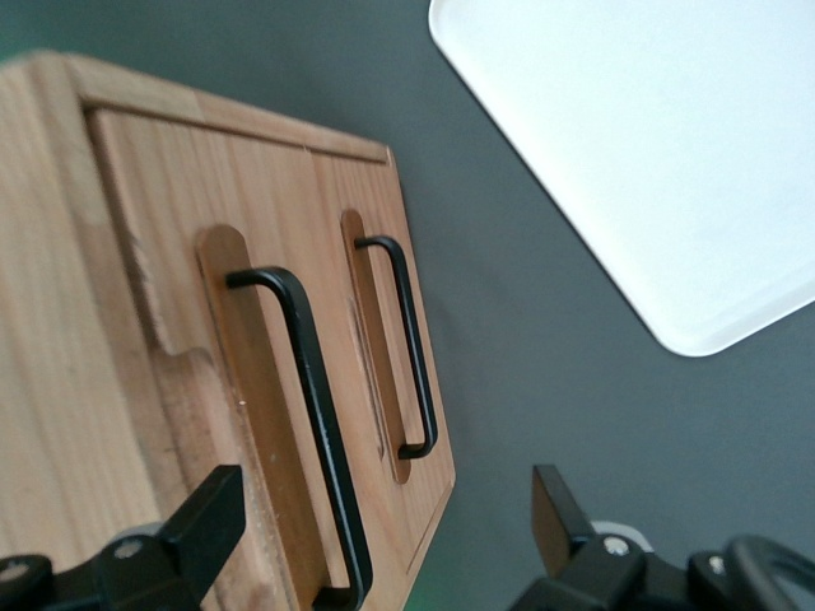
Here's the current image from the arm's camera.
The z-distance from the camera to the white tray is 38 cm.
